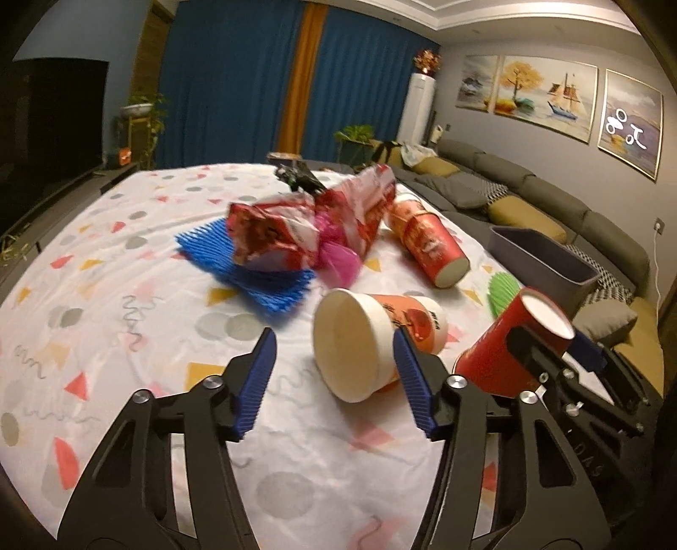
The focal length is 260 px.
shallower of pixel (303, 246) and pixel (240, 108) = pixel (303, 246)
shallower of pixel (211, 367) and pixel (120, 192) = pixel (211, 367)
shallower of pixel (155, 111) and pixel (234, 416) = pixel (234, 416)
viewer distance to pixel (521, 254) (cm) = 36.5
